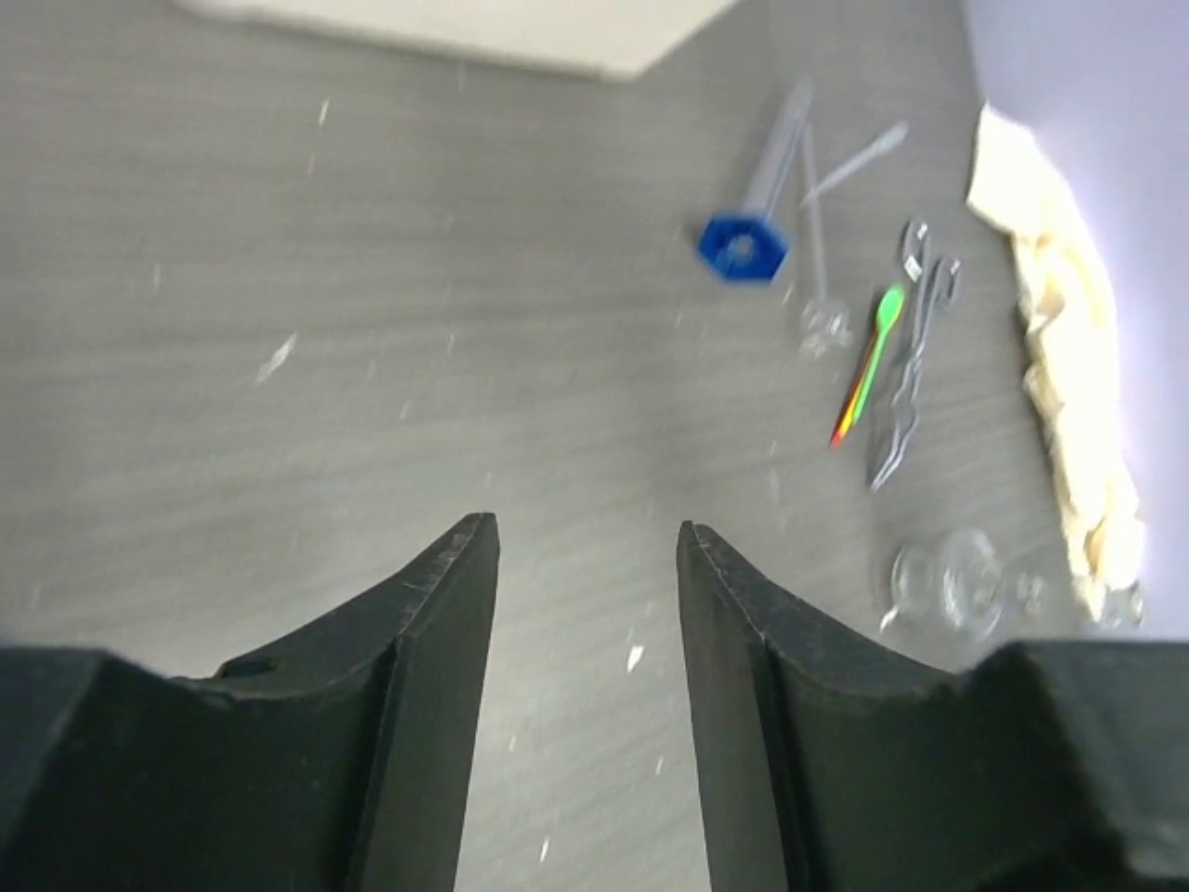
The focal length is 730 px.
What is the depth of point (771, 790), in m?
0.07
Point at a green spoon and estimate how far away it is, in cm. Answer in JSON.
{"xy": [877, 352], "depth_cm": 54.3}
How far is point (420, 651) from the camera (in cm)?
8.3
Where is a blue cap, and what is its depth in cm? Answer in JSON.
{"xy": [744, 248], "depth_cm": 45.2}
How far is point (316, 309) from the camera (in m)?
0.33
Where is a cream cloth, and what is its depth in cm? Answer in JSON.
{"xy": [1069, 355], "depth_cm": 66.0}
